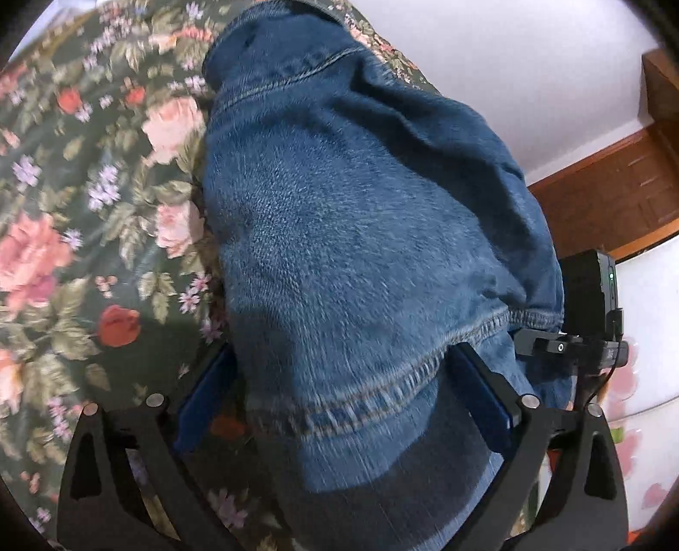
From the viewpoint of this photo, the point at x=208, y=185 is 11 centimeters away.
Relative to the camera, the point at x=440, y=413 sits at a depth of 9 centimeters.
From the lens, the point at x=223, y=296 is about 14 centimeters away.
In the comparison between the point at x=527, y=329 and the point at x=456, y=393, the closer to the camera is the point at x=456, y=393.
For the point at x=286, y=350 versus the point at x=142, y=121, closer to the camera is the point at x=286, y=350.
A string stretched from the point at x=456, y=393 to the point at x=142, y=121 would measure 23 centimeters.
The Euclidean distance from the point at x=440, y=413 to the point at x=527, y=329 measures 10 centimeters.
